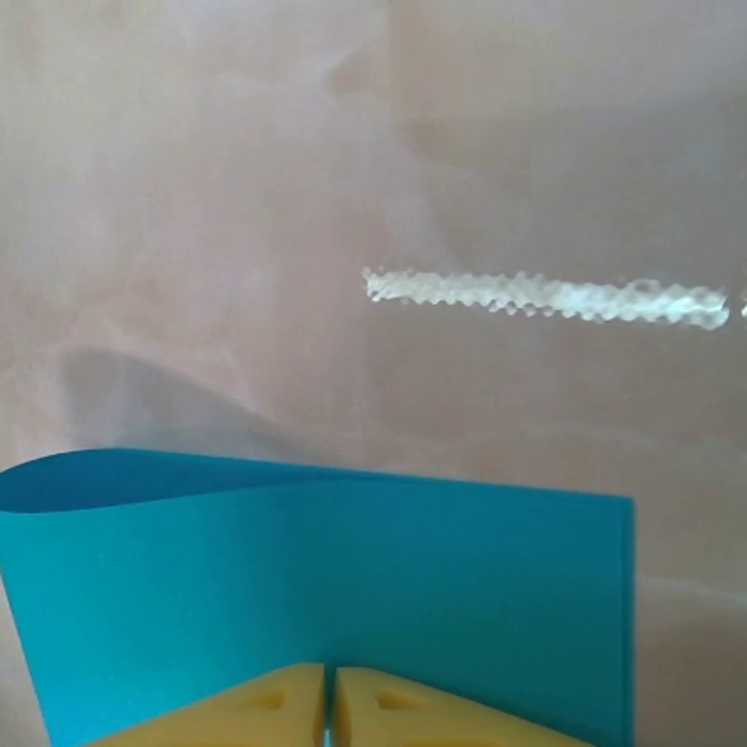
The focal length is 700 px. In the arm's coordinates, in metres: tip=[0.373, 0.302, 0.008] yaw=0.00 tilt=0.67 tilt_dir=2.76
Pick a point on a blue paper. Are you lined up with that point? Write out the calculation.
Blue paper: pixel (169, 576)
Spot straight below the gripper: (338, 695)
Offset right in the picture ≈ -0.027 m
Offset up in the picture ≈ 0.012 m
Picture right, in the arm's axes = (cos(yaw), sin(yaw)) = (cos(0.00), sin(0.00)) = (1.000, 0.000)
Picture up, in the arm's axes = (-sin(yaw), cos(yaw)) = (0.000, 1.000)
Move = offset right * picture right + offset up * picture up = -0.027 * (1.000, 0.000) + 0.012 * (0.000, 1.000) = (-0.027, 0.012) m
Target = tip + move = (0.373, 0.302) + (-0.027, 0.012) = (0.346, 0.314) m
Distance to move = sqrt((-0.027)^2 + 0.012^2) = 0.030 m
Lined up (within 0.02 m)? 0.030 >= 0.02, so no
